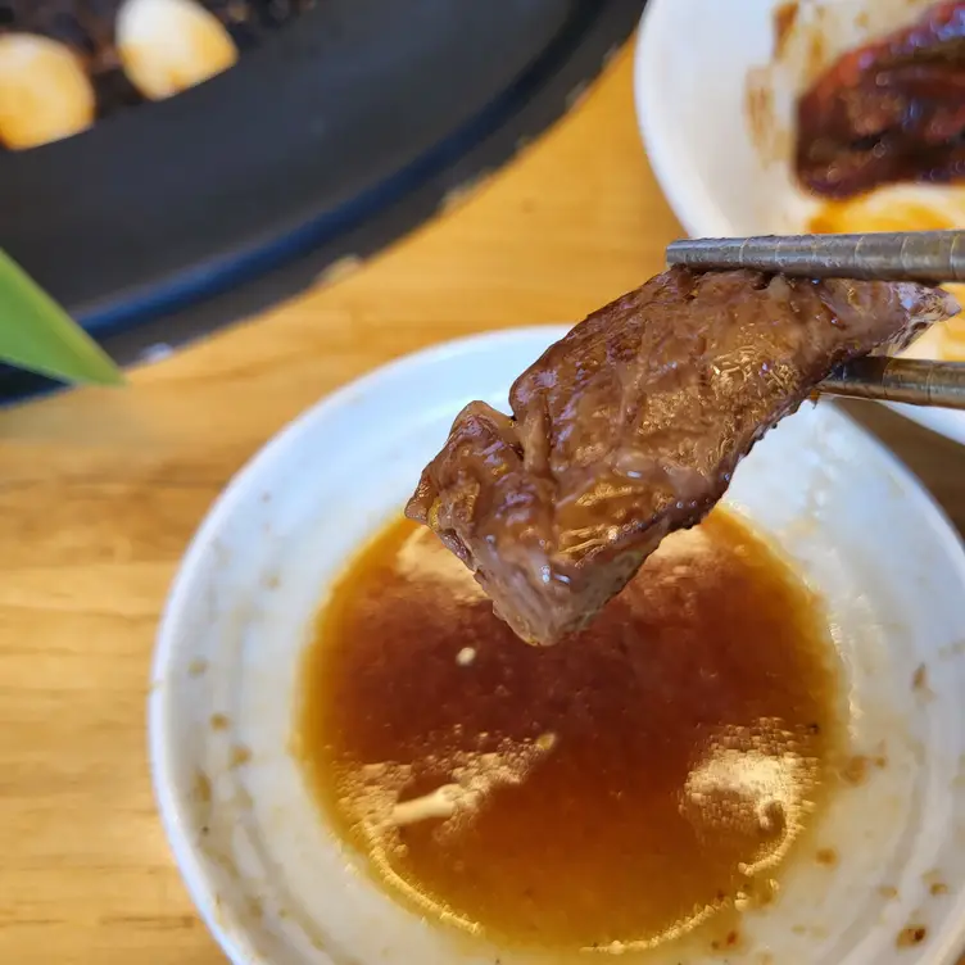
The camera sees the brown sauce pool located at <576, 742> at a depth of 8 in.
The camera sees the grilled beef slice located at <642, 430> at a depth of 6 in.
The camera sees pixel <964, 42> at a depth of 10 in.
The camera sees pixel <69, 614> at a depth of 8 in.
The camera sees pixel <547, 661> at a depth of 8 in.
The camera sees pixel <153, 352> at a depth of 9 in.
